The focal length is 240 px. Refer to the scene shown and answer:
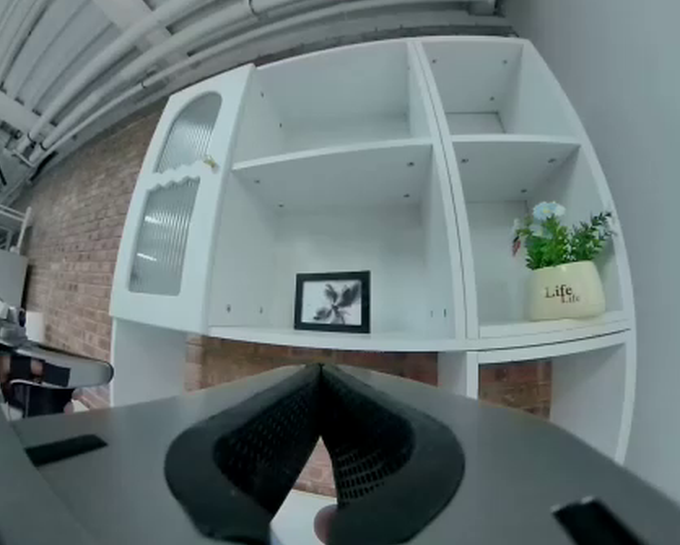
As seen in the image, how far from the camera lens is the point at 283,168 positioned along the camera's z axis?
1.455ft

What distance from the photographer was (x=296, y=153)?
416mm

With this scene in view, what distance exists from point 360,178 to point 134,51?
1.59 meters

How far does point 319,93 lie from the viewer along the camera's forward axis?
22.47 inches

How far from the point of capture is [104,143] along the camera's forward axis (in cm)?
117.5

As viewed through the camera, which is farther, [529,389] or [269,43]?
[269,43]

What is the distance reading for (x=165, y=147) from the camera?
0.49 metres

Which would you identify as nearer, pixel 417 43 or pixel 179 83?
pixel 417 43

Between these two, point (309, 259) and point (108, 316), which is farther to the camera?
point (108, 316)

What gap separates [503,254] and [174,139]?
0.88 m

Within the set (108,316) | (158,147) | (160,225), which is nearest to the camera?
(160,225)

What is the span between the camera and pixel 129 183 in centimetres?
98.0

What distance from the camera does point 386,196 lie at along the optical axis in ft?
1.80

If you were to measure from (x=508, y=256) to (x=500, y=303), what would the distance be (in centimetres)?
11.7

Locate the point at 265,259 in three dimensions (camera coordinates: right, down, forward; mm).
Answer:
(-184, -31, 589)

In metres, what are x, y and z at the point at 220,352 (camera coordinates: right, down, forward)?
(-0.373, 0.259, 0.713)

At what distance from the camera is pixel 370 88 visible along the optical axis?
1.821ft

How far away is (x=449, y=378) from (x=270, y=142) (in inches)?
27.26

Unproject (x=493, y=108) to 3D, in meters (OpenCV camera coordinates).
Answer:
(0.473, -0.479, 0.576)

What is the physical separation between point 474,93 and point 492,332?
64.2 centimetres

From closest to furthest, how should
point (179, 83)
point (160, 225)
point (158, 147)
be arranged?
point (160, 225) → point (158, 147) → point (179, 83)

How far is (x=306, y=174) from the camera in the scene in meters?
0.47

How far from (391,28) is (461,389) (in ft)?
4.65
